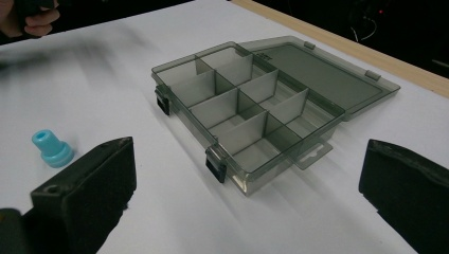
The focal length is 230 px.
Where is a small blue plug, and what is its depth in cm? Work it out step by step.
Position in the image: (56, 151)
Opposite edges: (42, 157), (59, 141)
Apparent span = √((59 − 42)² + (157 − 141)²) = 23 px
Actual span ≈ 2.3 cm
Depth = focal length × actual span / apparent span = 230 × 2.3 / 23 = 23.0 cm
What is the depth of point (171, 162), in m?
0.24
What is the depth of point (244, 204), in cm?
20.8
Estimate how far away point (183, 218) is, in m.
0.20
